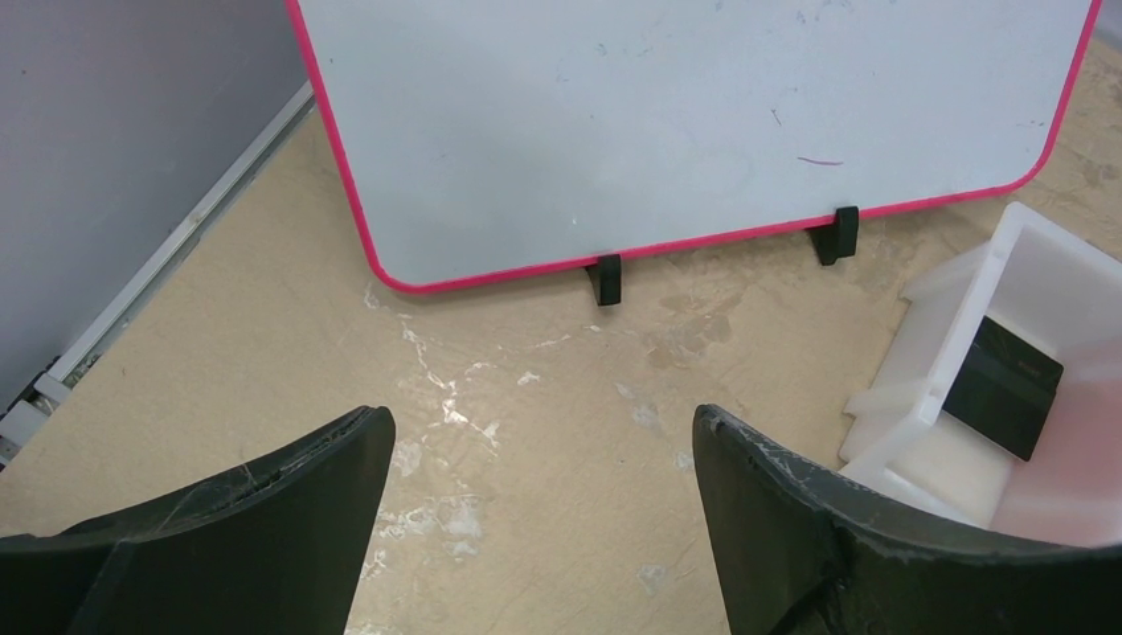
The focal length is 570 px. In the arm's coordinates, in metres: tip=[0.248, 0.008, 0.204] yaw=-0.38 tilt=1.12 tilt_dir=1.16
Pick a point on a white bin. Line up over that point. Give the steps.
White bin: pixel (1037, 281)
Going straight down, the gripper lands at: (529, 458)
Gap right in the image: about 0.290 m
Gap up in the image: about 0.097 m
Image right, in the arm's axes = (cos(yaw), sin(yaw)) = (cos(-0.38), sin(-0.38)) = (0.929, -0.371)
Image up, in the arm's axes = (-sin(yaw), cos(yaw)) = (0.371, 0.929)
Move = gap right * image right + gap up * image up = 0.290 * (0.929, -0.371) + 0.097 * (0.371, 0.929) = (0.305, -0.017) m
Target = tip + move = (0.248, 0.008) + (0.305, -0.017) = (0.553, -0.009) m
Distance to move = sqrt(0.305^2 + (-0.017)^2) = 0.305 m
Lined up already (within 0.02 m)? 0.305 >= 0.02, so no
